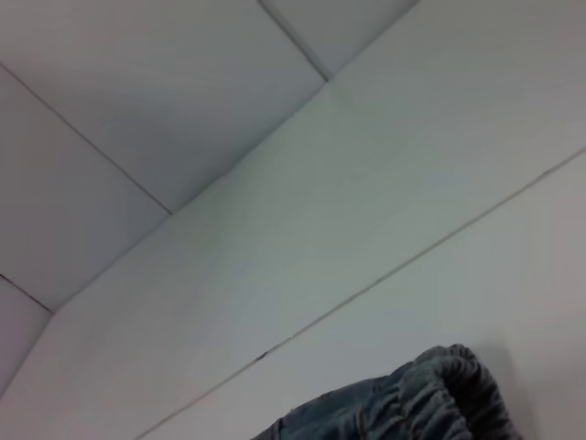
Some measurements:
**How far away from the viewer does the point at (211, 123) sit?
(A) 0.907 m
(B) 1.477 m**
A

**How big is the depth gap between the point at (34, 38) and the point at (490, 93)?
(A) 0.390 m
(B) 0.209 m**
A

**How much distance separates the camera from the point at (265, 277)?
(A) 0.536 m
(B) 0.823 m**
A

**Let me know the depth of the point at (534, 307).
(A) 0.127 m
(B) 0.276 m**
B

**Which has the larger distance to the camera, the point at (266, 121) or the point at (230, 225)?
(A) the point at (266, 121)
(B) the point at (230, 225)**
A

**The point at (230, 225) to the point at (34, 38), how far?
(A) 0.443 m
(B) 0.863 m**
A

